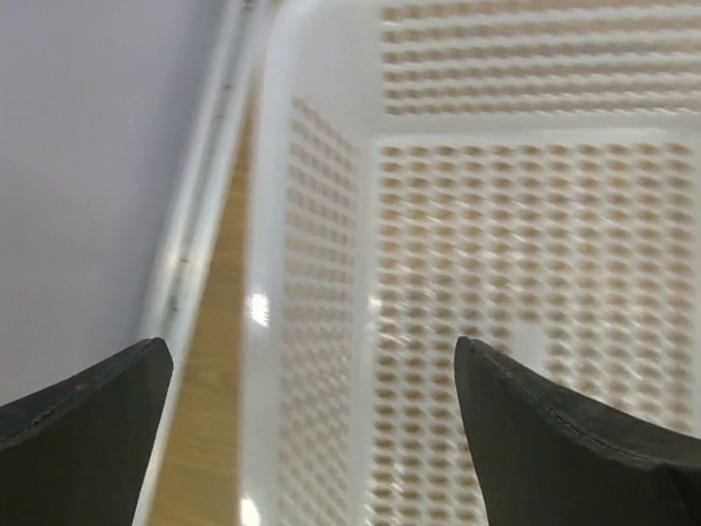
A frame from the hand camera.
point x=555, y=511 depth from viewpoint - 8.4 cm.
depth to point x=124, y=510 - 11.4 cm.
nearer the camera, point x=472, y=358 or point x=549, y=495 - Point x=549, y=495.
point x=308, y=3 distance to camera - 23.1 cm.
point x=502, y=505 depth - 10.9 cm.
